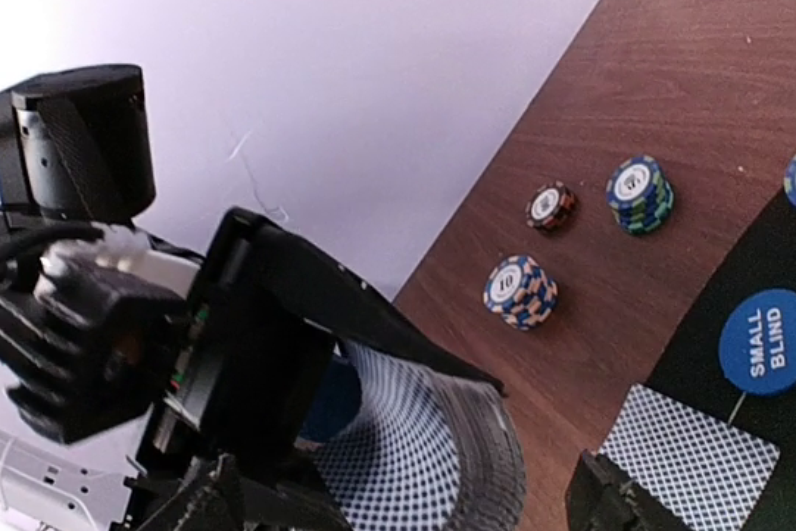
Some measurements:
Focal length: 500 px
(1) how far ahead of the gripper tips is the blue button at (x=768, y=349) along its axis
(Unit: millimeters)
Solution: About 69 millimeters along the axis.
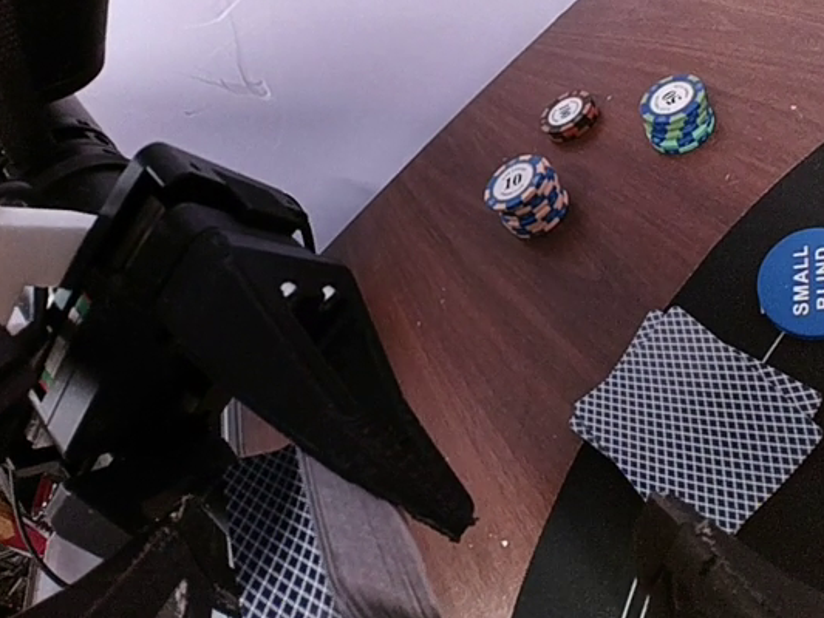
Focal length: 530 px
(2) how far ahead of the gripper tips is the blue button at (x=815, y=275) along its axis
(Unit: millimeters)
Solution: About 83 millimeters along the axis.
